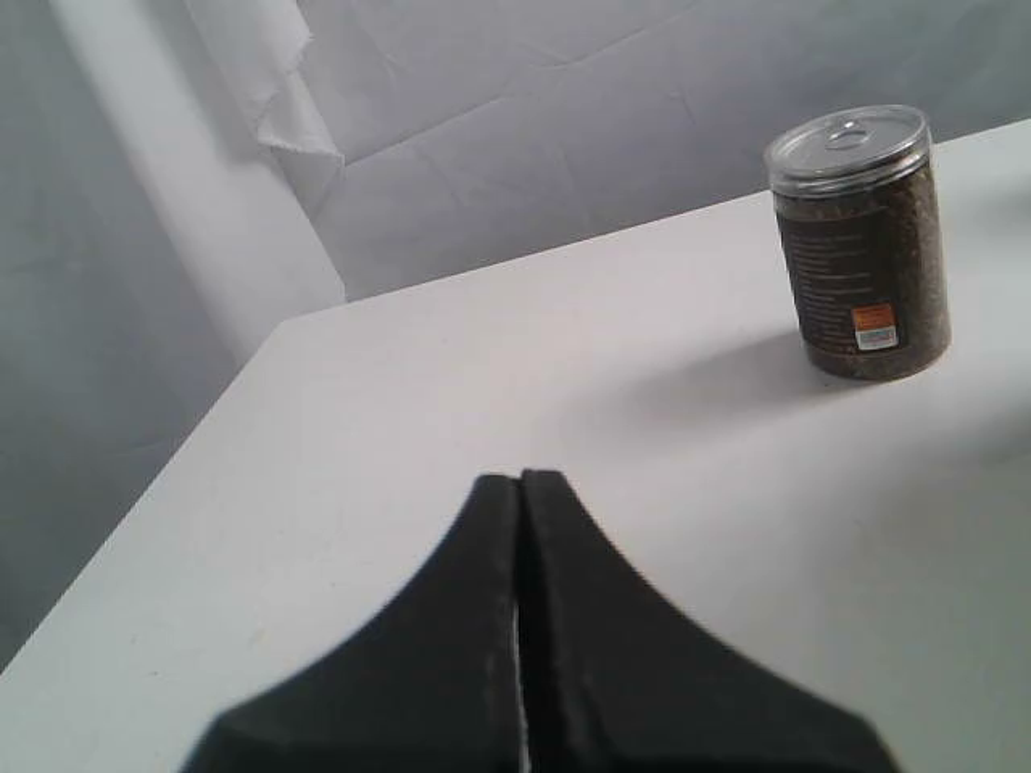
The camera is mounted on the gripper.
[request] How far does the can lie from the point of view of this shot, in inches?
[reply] 13.5in
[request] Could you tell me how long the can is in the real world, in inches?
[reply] 5.1in
